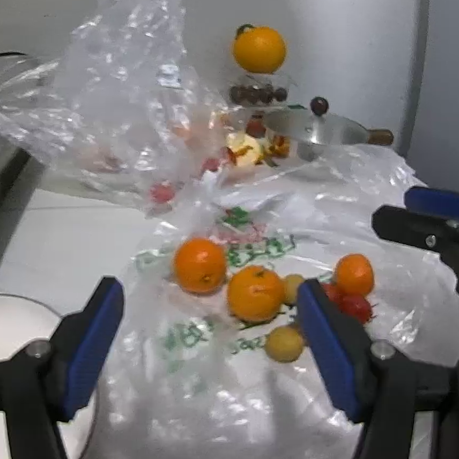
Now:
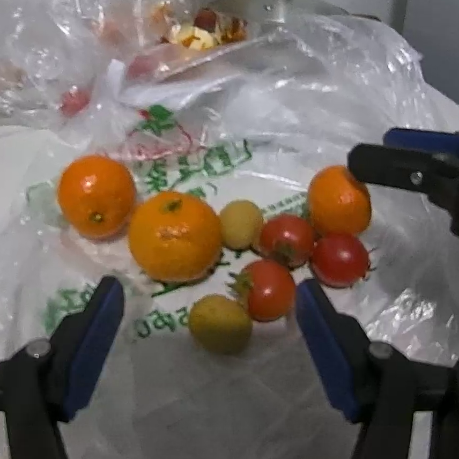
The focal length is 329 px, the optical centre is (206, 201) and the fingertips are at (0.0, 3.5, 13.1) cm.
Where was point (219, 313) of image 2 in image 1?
[286, 336]
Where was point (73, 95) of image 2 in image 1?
[165, 187]
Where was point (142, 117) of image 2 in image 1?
[225, 214]
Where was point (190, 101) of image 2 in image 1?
[260, 205]
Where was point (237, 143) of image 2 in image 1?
[285, 236]
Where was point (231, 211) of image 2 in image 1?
[289, 280]
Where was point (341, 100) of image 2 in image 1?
[358, 206]
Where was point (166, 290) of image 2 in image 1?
[247, 327]
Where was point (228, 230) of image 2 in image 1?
[287, 291]
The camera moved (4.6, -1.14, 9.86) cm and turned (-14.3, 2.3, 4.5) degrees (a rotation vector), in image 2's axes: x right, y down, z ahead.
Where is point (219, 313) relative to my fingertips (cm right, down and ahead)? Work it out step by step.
In image 1: (286, 336)
Lens distortion: too large to triangulate
Depth by eye ≈ 12.6 cm
Right of the camera ≈ 0.5 cm
Down from the camera ≈ 4.5 cm
From the fingertips = (right, down, depth) - fingertips = (0.5, 4.5, 12.6) - (0.0, 3.5, 13.1) = (0.5, 1.0, -0.5) cm
Between the fingers? yes
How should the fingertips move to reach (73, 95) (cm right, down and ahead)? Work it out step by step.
In image 1: (165, 187)
Lens distortion: too large to triangulate
Depth by eye ≈ 26.3 cm
Right of the camera ≈ -11.7 cm
Down from the camera ≈ -9.4 cm
From the fingertips = (right, down, depth) - fingertips = (-11.7, -9.4, 26.3) - (0.0, 3.5, 13.1) = (-11.7, -12.9, 13.2) cm
Between the fingers? no
